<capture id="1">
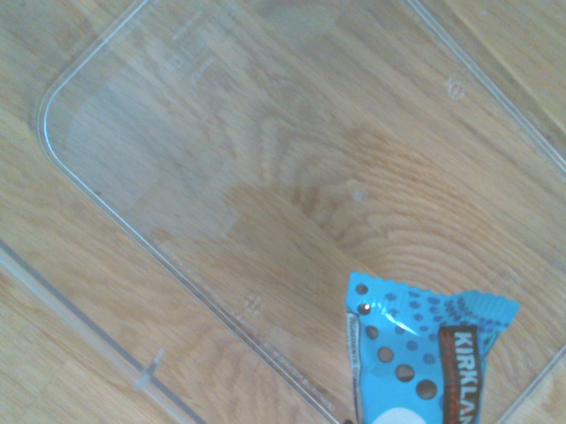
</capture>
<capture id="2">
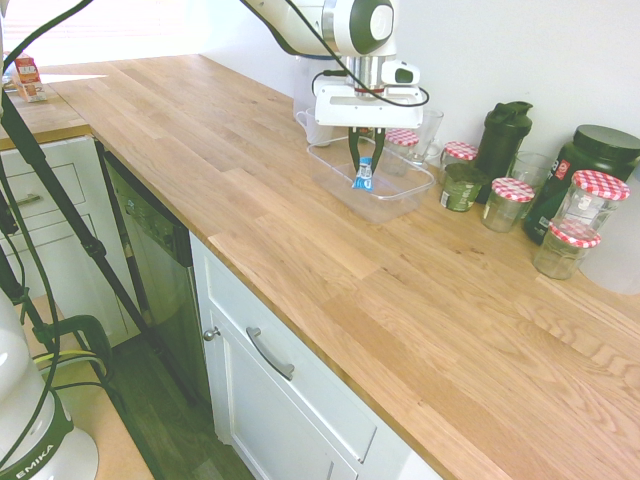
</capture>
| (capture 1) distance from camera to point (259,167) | 22.6 cm |
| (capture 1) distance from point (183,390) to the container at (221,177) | 9.0 cm |
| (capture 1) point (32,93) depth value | 21.4 cm |
